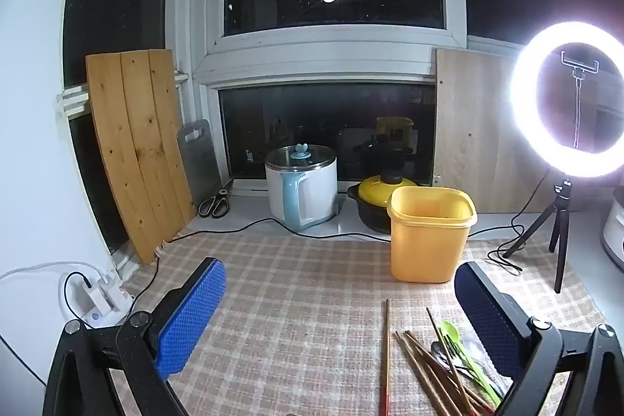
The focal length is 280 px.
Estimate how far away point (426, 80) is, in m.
0.624
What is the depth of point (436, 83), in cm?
58.7
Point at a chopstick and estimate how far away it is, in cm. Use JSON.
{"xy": [387, 330], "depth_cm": 36.0}
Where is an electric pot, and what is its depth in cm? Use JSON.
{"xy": [301, 172], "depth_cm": 56.4}
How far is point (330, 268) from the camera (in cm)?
49.4
